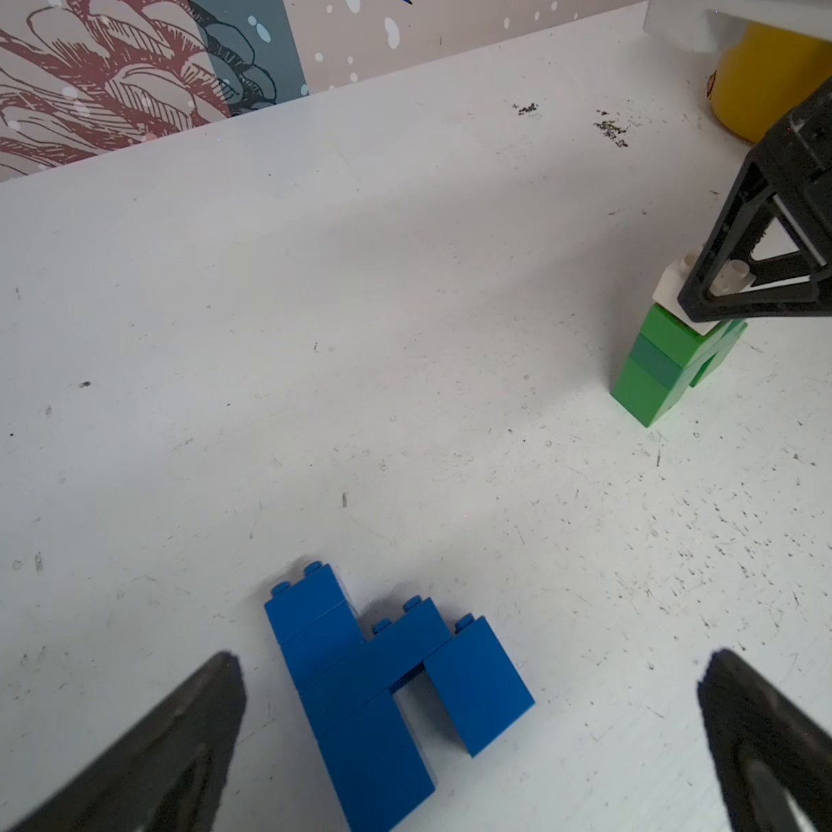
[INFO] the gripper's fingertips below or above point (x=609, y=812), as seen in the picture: Above.
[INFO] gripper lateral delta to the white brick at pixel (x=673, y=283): Right 100 millimeters.
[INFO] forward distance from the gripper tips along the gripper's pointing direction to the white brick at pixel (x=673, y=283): 168 millimeters.
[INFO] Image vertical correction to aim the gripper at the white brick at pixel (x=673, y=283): Up.
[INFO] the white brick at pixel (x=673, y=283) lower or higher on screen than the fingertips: Higher.
